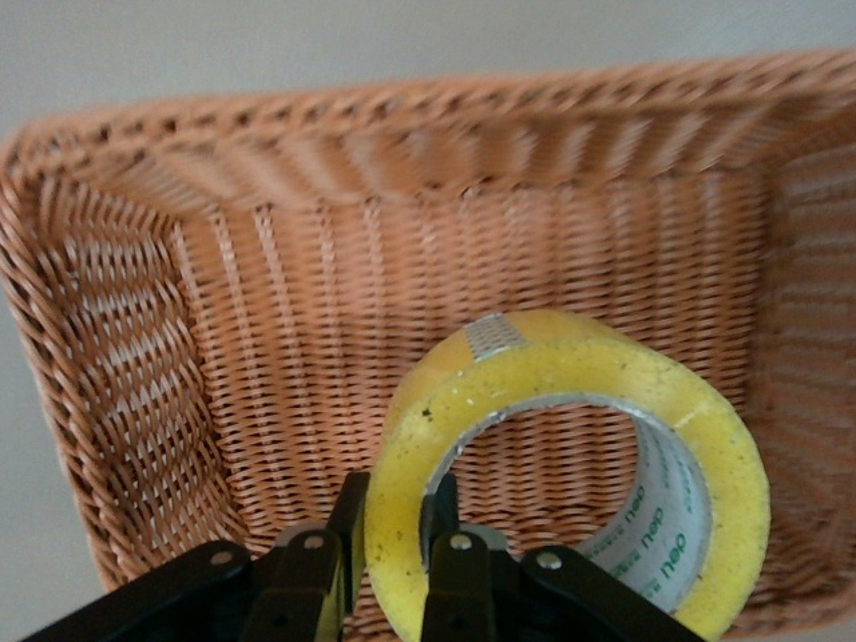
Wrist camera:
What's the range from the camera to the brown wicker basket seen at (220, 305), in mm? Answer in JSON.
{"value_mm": 247}

